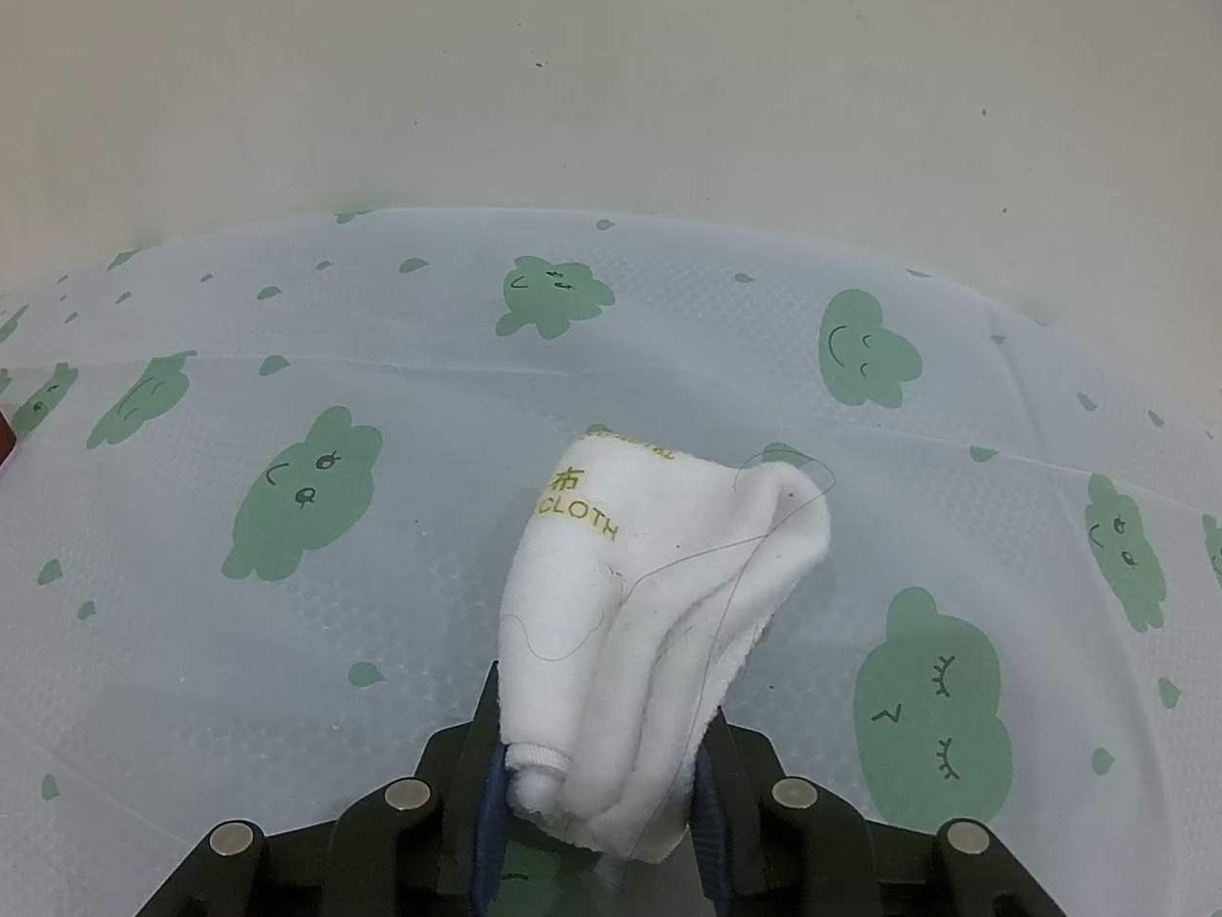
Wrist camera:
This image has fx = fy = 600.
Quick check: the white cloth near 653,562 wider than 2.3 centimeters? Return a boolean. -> true
